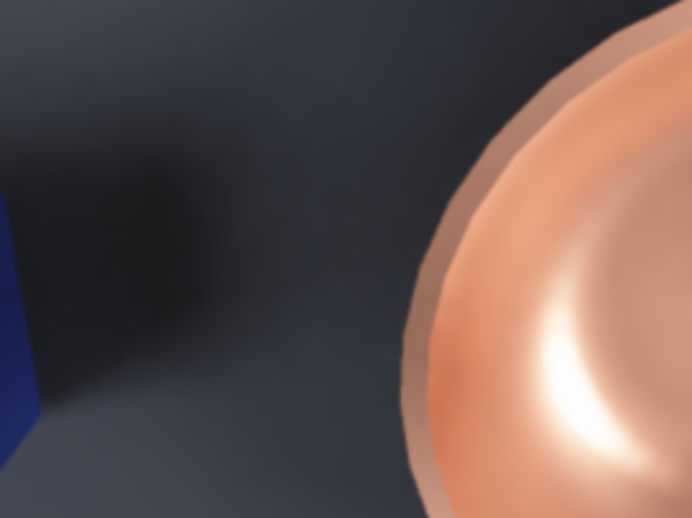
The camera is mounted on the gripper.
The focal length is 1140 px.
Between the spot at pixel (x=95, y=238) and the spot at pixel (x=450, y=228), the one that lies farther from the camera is the spot at pixel (x=95, y=238).
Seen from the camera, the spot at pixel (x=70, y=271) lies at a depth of 16.4 centimetres.
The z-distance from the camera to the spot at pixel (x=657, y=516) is 15.7 centimetres.
